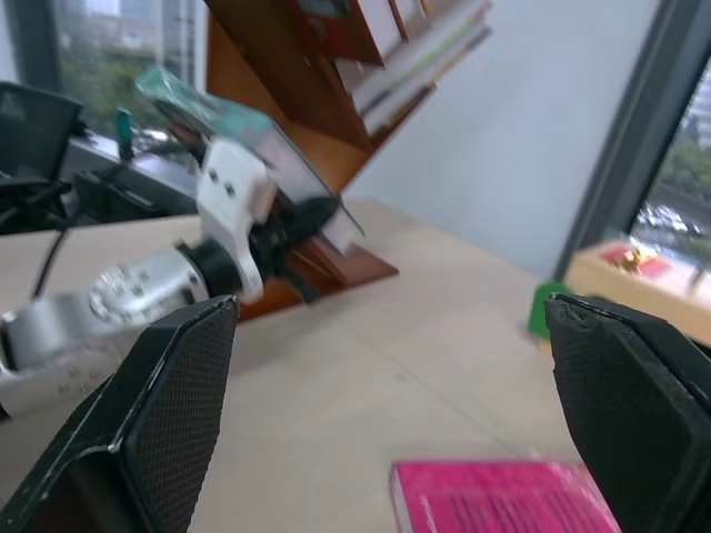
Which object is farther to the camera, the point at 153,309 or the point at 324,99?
the point at 324,99

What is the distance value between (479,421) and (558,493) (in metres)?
0.09

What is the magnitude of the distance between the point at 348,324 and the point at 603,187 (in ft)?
1.85

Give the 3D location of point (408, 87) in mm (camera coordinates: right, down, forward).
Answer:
(67, -200, 495)

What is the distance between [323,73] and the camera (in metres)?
0.42

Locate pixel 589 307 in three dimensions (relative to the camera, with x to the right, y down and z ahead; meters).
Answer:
(0.047, 0.008, 0.085)

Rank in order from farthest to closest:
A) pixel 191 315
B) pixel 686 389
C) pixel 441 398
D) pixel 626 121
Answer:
pixel 626 121
pixel 441 398
pixel 191 315
pixel 686 389

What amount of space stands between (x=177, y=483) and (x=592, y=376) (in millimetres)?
74

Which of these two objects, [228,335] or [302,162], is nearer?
[228,335]

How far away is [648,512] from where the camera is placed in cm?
6.6

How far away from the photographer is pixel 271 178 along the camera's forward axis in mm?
268

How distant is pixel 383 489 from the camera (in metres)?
0.31

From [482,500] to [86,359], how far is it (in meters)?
0.27

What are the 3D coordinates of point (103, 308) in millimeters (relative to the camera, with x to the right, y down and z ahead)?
(-149, 27, 265)

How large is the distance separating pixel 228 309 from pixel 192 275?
0.648 feet

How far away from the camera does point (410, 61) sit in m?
0.47

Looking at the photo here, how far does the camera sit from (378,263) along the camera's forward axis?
62.6 cm

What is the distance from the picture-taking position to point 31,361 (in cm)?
24.3

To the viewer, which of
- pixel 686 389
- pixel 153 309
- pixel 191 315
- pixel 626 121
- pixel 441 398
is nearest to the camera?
pixel 686 389

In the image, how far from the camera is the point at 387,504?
304 millimetres

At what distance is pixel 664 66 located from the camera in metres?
0.71

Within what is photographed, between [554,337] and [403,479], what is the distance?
233mm

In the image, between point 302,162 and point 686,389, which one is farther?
point 302,162
